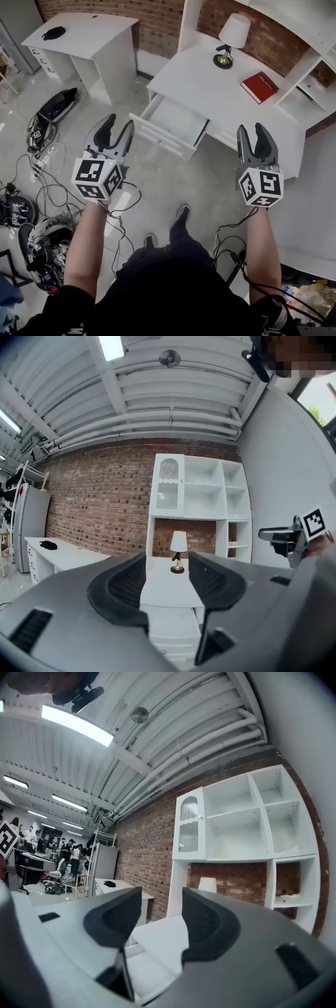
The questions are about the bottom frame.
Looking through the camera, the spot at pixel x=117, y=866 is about 8.0 ft away.
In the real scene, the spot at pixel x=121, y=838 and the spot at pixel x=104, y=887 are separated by 5.4 ft, point to point.
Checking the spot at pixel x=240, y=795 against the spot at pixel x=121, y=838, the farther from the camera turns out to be the spot at pixel x=121, y=838.
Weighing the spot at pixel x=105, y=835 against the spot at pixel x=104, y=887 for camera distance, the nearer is the spot at pixel x=104, y=887.
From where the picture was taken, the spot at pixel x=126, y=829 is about 8.4 ft away.
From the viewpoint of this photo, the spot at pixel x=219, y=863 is 2.9 ft away.
